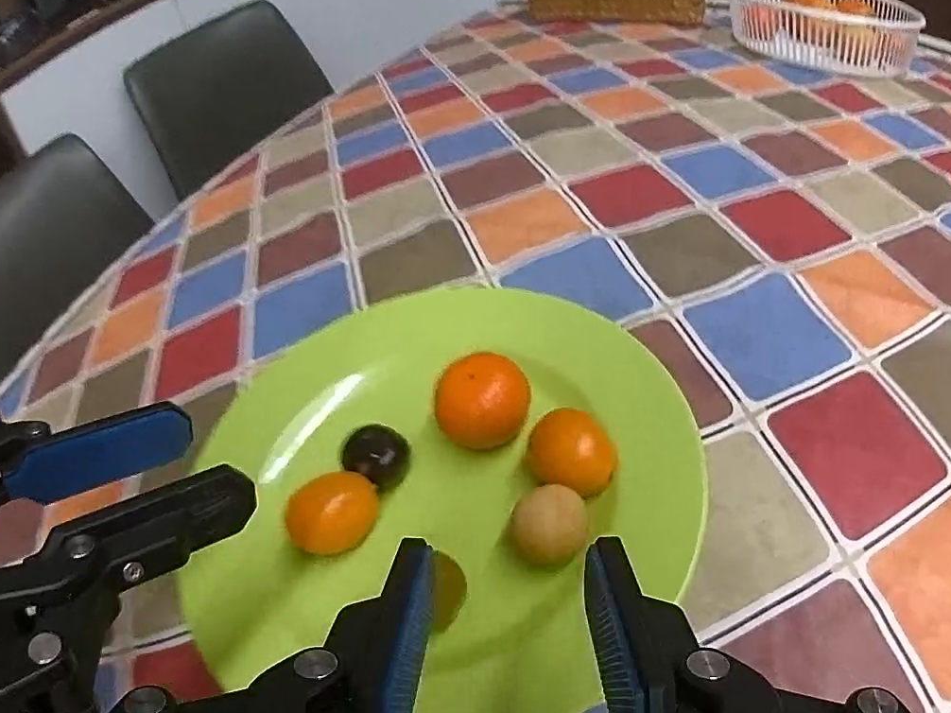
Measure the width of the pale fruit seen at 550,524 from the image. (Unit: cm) Approximately 2.7cm
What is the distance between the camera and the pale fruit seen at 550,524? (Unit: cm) Approximately 19.5cm
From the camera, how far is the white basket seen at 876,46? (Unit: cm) Approximately 47.8cm
